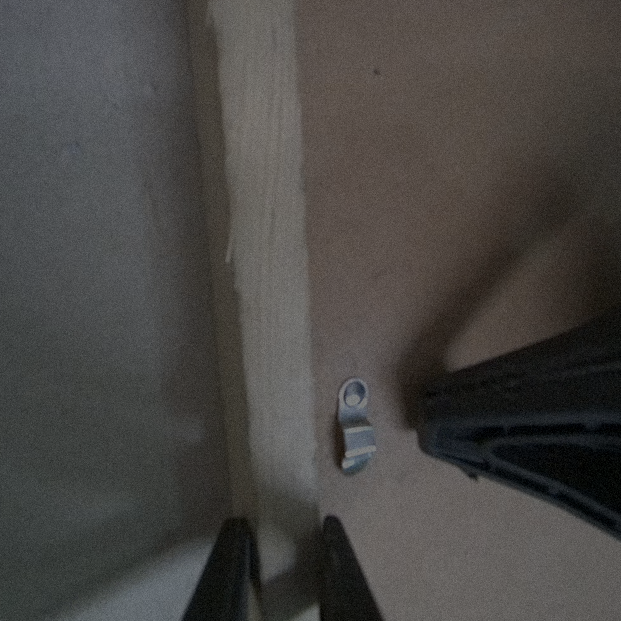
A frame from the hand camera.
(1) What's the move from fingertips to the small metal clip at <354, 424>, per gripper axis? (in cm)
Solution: right 2.0 cm, then up 1.2 cm, then forward 2.3 cm
